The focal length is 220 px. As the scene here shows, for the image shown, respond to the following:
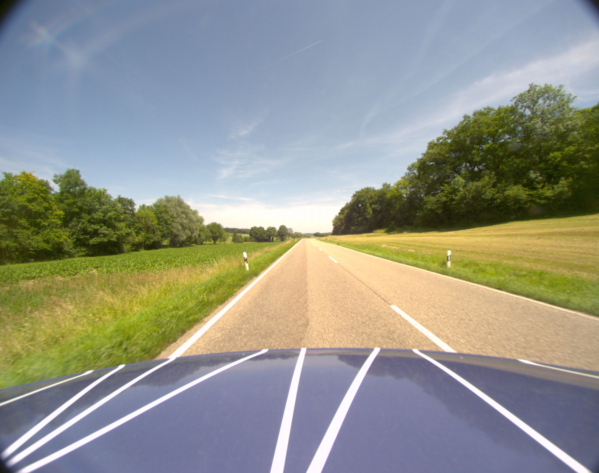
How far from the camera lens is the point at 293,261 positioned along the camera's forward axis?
14459 millimetres

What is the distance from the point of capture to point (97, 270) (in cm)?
2153

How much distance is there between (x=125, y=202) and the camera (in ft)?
210

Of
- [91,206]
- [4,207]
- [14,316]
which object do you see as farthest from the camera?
[91,206]

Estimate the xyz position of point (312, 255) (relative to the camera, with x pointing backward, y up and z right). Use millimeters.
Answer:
(-17896, -1597, 1220)

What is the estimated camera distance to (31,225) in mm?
37019

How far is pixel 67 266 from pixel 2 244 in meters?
14.2

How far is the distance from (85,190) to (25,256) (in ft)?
58.4

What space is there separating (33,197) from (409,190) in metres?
91.3

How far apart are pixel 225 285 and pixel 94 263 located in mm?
31995

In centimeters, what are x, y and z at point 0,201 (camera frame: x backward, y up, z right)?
(-3210, 485, -4194)

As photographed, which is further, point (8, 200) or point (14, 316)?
point (8, 200)

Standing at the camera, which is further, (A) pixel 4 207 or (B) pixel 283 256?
(A) pixel 4 207

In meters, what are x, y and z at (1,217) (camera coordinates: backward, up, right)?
(-32.19, 2.59, -41.95)

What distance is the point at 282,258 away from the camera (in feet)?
54.7

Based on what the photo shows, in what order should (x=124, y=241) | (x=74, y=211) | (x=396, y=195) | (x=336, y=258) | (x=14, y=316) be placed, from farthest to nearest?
1. (x=396, y=195)
2. (x=124, y=241)
3. (x=74, y=211)
4. (x=336, y=258)
5. (x=14, y=316)

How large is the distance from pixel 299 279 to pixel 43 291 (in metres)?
11.2

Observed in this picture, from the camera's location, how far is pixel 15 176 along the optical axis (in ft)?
121

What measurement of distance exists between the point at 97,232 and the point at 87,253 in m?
4.72

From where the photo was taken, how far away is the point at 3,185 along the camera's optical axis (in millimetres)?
32983

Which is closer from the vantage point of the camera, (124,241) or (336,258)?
(336,258)

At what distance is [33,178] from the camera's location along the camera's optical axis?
1527 inches

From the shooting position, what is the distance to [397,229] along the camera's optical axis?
57.9 meters
